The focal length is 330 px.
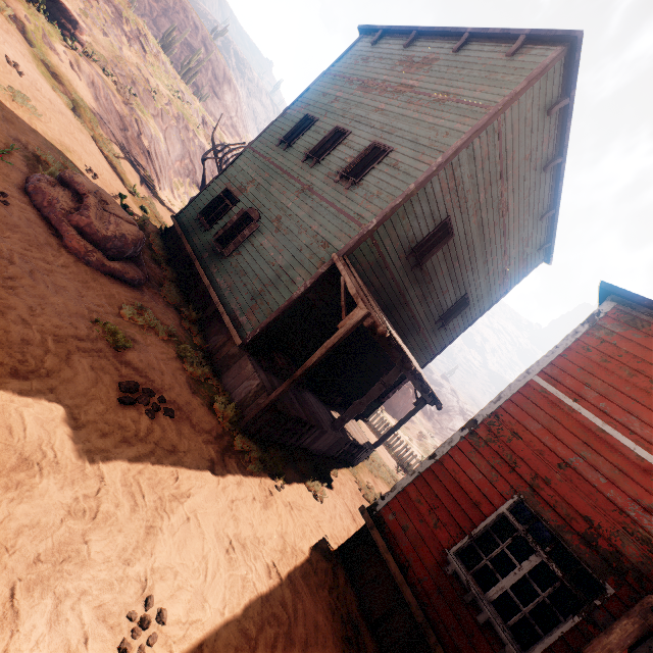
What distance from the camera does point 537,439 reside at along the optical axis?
546cm

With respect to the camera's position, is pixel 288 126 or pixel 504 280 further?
pixel 504 280

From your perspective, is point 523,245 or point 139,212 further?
point 139,212

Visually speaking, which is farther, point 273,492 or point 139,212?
point 139,212

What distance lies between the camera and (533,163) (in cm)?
930

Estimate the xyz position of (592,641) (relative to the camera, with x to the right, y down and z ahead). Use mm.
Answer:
(2339, 2770, 2873)

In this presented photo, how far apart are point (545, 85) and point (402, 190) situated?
421 cm

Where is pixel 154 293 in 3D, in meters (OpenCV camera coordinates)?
(-4.58, -0.88, 8.70)

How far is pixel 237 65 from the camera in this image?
71250 mm

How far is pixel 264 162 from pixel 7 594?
469 inches

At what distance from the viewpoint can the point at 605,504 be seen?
15.1 feet

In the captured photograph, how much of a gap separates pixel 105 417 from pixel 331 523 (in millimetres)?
4973

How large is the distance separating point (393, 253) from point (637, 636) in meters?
7.44

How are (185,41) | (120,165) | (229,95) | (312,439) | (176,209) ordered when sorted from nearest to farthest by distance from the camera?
(312,439), (120,165), (176,209), (185,41), (229,95)

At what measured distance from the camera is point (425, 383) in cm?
905

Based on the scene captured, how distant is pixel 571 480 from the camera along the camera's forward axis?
4.95m

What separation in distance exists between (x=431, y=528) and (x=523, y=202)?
9759 millimetres

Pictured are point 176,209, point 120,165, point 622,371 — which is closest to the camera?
point 622,371

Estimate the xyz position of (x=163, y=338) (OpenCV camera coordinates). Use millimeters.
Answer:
(-3583, 258, 7188)

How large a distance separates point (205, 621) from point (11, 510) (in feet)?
6.84

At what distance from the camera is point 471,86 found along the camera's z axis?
8227 millimetres

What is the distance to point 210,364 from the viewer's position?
7.95 meters

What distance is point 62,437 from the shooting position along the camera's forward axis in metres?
3.55
